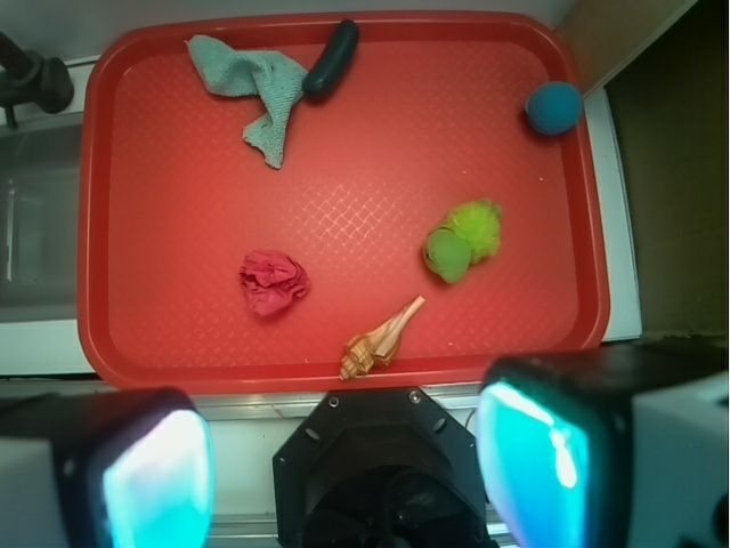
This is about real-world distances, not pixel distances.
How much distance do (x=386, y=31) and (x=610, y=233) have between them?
0.835 ft

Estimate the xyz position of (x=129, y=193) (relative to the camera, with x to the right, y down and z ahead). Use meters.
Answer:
(-0.177, -0.070, 0.300)

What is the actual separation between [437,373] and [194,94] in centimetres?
30.0

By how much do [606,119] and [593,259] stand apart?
130mm

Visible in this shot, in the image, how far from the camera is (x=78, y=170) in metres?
0.310

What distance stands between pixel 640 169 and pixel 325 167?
0.259 metres

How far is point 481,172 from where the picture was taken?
1.002 feet

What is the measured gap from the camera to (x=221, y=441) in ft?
0.962

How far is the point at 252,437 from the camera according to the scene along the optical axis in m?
0.294

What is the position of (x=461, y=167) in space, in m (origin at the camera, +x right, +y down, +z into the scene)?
(0.094, -0.092, 0.305)

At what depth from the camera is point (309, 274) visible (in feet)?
0.970

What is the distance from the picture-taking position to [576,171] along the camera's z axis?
0.982 ft

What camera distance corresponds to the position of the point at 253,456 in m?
0.293

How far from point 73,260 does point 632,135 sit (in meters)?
0.480

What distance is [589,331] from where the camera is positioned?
28.8 centimetres

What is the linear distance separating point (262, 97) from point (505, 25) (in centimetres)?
21.4

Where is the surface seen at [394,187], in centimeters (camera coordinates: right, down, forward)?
(3.8, -7.4, 30.3)

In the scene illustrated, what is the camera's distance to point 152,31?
0.298 metres
